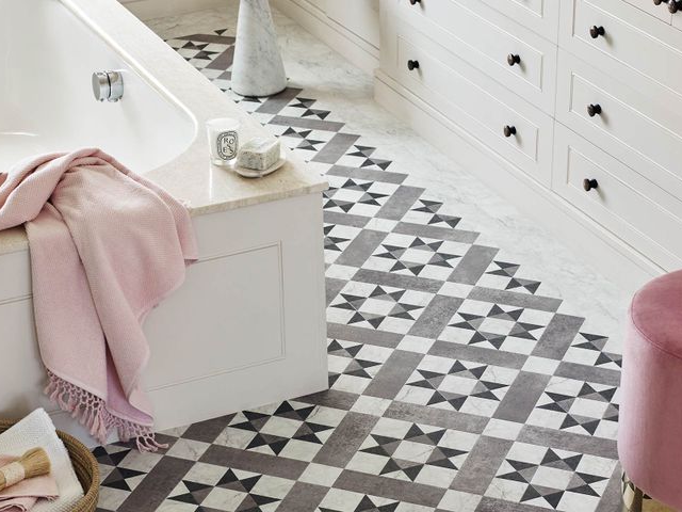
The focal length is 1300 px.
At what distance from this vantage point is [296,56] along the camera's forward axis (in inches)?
207

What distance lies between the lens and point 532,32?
3806mm

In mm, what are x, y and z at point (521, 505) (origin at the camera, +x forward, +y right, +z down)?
(2867, 400, 551)

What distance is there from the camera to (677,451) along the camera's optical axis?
2.55m

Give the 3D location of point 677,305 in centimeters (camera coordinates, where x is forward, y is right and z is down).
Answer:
(261, 68, 10)

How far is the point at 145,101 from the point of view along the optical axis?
12.2 feet

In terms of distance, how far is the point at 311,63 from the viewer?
5.19 meters

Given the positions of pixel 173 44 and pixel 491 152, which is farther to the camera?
pixel 173 44

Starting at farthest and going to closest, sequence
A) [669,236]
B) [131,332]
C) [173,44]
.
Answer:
[173,44], [669,236], [131,332]

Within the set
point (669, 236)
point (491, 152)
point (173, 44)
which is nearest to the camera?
point (669, 236)

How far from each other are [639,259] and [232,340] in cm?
118

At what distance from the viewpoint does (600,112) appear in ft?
11.7

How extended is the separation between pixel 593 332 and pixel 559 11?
91cm

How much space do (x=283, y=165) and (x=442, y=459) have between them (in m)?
0.79

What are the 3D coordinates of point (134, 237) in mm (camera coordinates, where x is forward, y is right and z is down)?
(2879, -456, -41)

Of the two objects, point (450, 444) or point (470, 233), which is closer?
point (450, 444)

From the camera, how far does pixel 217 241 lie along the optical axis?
3005 mm

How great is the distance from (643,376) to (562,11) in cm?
140

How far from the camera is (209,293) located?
120 inches

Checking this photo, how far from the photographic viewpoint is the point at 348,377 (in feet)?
11.0

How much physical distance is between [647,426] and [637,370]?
0.38 ft

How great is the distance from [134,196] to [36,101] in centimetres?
165

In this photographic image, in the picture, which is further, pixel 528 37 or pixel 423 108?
pixel 423 108
